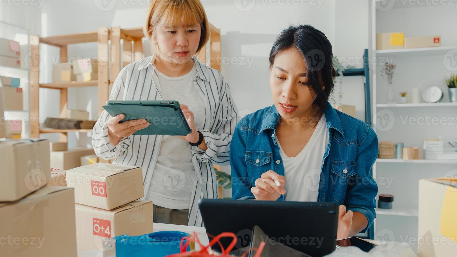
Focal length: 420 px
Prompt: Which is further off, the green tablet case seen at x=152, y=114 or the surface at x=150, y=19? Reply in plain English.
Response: The surface at x=150, y=19.

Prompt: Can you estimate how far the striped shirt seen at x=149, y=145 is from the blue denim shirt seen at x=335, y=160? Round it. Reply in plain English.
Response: Approximately 0.6m.

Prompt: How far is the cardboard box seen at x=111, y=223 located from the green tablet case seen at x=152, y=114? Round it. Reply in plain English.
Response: About 0.3m, straight-line.

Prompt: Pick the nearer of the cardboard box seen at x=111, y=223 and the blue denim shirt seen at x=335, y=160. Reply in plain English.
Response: The cardboard box is the nearer one.

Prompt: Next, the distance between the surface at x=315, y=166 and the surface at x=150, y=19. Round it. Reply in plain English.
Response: I get 0.7m.

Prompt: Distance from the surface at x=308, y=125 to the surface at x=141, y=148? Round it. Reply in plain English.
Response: It's about 0.5m.

